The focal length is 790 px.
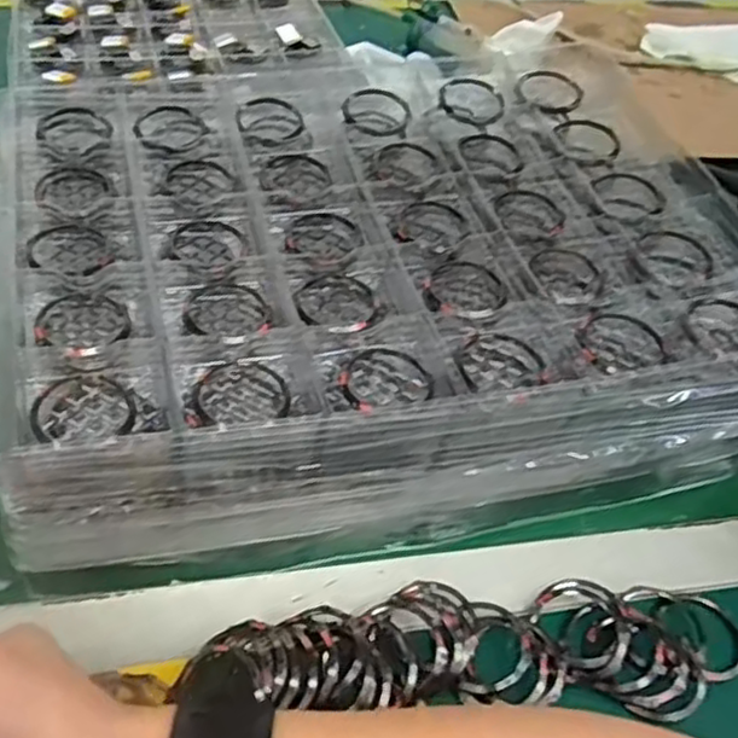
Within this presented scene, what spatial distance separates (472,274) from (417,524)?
15.0 cm

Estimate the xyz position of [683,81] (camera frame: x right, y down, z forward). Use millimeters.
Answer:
(343, -317, 902)

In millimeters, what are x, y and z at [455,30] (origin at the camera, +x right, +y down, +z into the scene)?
(90, -357, 843)

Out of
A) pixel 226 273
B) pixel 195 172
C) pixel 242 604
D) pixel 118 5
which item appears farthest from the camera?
pixel 118 5

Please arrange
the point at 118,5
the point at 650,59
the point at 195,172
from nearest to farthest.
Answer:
the point at 195,172, the point at 118,5, the point at 650,59

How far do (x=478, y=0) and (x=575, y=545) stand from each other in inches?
29.03

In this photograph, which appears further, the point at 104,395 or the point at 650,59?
the point at 650,59

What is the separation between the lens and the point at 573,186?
53.3 centimetres

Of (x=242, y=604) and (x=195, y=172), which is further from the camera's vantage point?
(x=195, y=172)

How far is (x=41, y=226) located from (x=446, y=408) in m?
0.253

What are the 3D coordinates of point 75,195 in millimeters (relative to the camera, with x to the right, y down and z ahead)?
(-180, -107, 468)

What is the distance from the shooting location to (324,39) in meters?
0.765

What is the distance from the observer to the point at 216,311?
42.3cm

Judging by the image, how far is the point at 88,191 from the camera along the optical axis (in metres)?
0.472

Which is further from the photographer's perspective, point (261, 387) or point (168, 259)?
point (168, 259)

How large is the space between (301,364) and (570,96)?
1.106ft

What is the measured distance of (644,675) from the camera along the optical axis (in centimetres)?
41.4

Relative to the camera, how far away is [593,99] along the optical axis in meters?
0.601

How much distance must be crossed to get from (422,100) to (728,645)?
39.0 centimetres

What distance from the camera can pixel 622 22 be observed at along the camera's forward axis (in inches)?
39.21

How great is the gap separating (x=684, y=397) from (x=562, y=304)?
8.1 centimetres

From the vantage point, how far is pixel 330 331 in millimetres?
428

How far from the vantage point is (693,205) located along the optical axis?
52.5 centimetres
